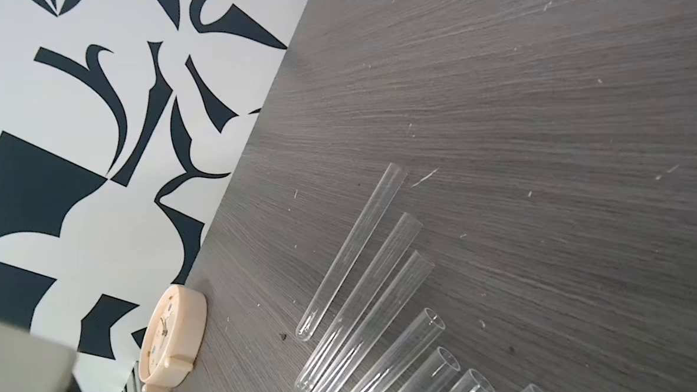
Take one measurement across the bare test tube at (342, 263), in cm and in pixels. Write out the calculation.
Actual size ≈ 15.8 cm
Edge pixels: (299, 338), (399, 166)
Apparent size = √((399 - 299)² + (338 - 166)²) = 199 px
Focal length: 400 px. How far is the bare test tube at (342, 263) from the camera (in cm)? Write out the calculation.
Distance = focal length · actual size / apparent size = 400 · 15.8 / 199 = 31.8 cm
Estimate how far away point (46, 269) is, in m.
0.596
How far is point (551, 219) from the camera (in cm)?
20.3
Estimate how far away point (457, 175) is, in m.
0.266
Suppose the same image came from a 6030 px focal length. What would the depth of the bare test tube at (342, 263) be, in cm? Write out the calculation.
Distance = focal length · actual size / apparent size = 6030 · 15.8 / 199 = 478.8 cm
